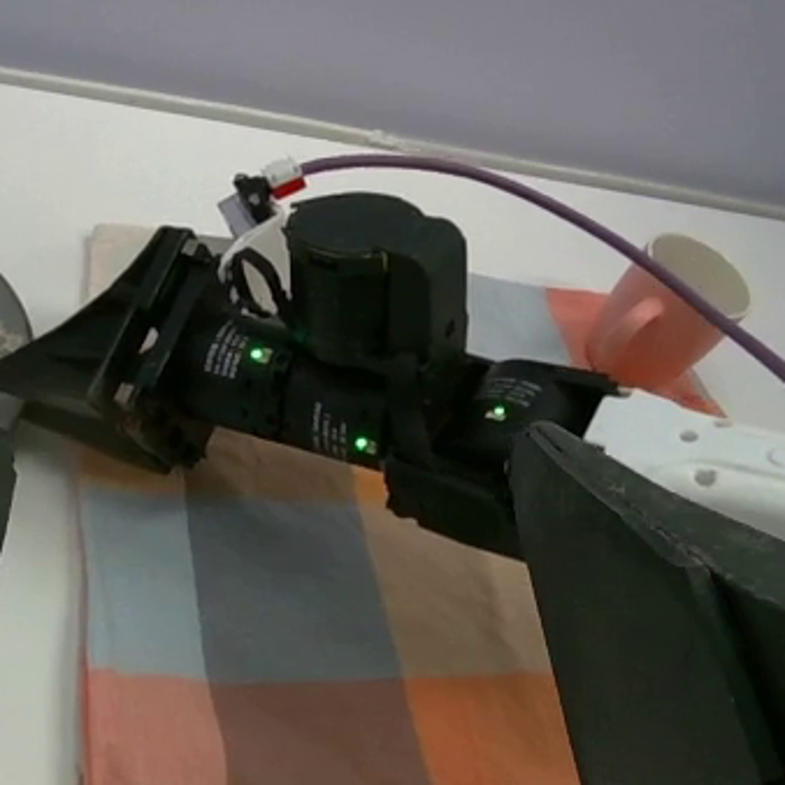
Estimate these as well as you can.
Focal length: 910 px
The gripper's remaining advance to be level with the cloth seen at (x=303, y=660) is 3.1 inches.
